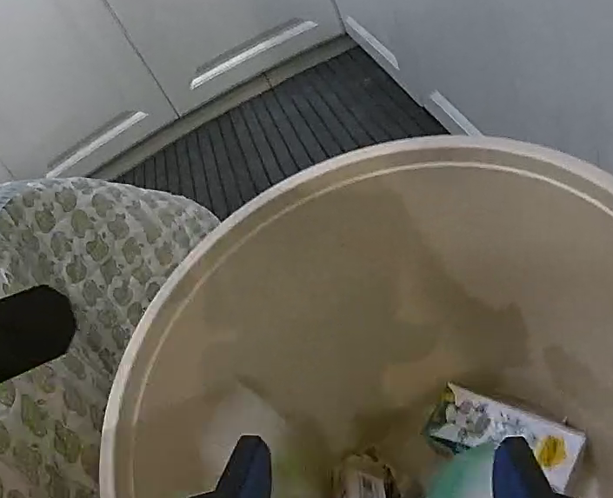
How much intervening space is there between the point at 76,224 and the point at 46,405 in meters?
0.184

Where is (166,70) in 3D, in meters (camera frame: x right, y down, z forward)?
(-0.351, -0.443, 1.249)

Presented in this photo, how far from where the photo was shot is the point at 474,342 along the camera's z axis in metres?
0.367

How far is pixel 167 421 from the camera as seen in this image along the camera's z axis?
0.255 m

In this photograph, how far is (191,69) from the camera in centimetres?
126.8

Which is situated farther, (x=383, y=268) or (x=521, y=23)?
(x=521, y=23)

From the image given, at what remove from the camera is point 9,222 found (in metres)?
0.323

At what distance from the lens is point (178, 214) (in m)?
0.487

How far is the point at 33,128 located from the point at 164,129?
35.0 centimetres

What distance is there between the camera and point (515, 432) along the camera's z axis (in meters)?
0.357

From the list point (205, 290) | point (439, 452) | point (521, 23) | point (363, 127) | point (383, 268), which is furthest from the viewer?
point (363, 127)

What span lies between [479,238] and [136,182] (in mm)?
1178

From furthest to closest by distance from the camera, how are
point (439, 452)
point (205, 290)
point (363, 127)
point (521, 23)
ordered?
point (363, 127), point (521, 23), point (439, 452), point (205, 290)

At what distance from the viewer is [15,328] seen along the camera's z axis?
120 mm

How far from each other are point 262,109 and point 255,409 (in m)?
1.070

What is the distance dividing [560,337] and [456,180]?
12.1cm

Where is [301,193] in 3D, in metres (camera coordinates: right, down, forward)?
(-0.003, -0.030, 0.288)

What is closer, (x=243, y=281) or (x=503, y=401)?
(x=243, y=281)

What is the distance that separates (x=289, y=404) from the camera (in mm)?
338

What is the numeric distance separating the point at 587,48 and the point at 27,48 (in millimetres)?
1188

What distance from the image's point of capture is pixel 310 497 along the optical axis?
13.72 inches

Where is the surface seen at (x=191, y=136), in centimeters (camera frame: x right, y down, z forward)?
(-29.7, -29.0, 134.4)

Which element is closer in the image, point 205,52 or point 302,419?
point 302,419
